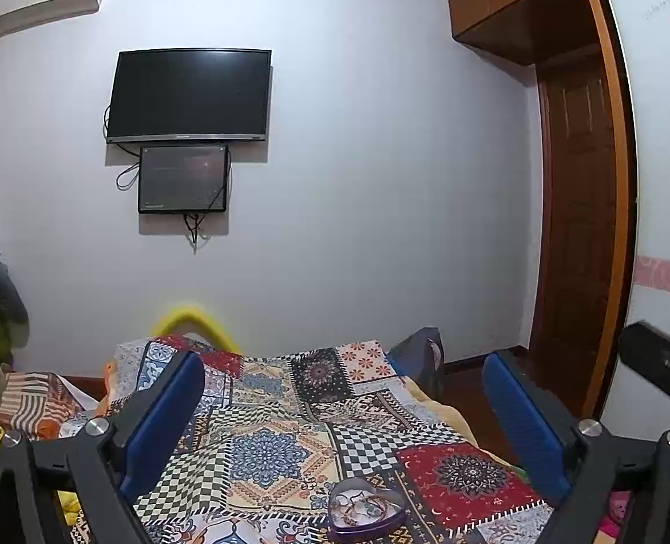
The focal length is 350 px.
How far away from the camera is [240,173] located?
1.46 metres

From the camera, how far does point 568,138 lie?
1651 millimetres

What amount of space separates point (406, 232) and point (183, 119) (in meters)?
1.18

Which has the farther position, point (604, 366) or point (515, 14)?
point (515, 14)

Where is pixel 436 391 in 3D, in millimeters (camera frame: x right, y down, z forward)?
(476, 570, 1557)

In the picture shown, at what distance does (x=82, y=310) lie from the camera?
51.93 inches

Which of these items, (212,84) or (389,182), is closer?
(212,84)

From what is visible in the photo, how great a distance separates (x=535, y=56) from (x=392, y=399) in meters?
2.16

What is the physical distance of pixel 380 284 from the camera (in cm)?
174.3

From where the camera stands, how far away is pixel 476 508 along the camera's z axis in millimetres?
359

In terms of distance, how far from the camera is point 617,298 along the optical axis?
36.04 inches

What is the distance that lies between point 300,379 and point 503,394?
2.858 feet

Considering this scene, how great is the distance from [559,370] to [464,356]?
0.64 meters

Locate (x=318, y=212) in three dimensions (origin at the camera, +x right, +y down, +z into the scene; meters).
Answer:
(-0.076, -0.270, 1.591)

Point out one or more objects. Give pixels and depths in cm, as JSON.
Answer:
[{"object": "TV", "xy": [188, 94], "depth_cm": 126.5}, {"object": "wooden door", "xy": [578, 229], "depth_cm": 166.7}, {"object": "patchwork bedspread", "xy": [274, 435], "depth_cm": 53.5}, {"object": "purple heart-shaped jewelry box", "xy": [365, 511], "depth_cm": 37.2}]

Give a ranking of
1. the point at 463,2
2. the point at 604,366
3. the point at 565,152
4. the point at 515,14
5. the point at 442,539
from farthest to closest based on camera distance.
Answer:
the point at 565,152 → the point at 463,2 → the point at 515,14 → the point at 604,366 → the point at 442,539

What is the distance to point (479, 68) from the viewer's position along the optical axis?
1728mm

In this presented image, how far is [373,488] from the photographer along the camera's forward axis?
40.3cm
